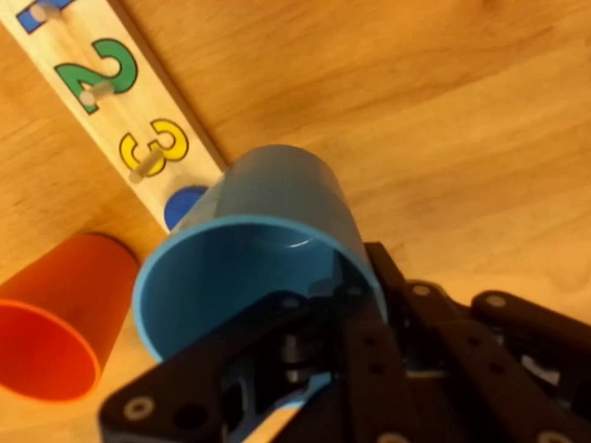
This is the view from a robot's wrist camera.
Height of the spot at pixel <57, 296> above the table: 0.07 m
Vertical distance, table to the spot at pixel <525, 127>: 0.00 m
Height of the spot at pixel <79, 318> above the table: 0.07 m
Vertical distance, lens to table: 0.23 m
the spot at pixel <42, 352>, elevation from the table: 0.05 m
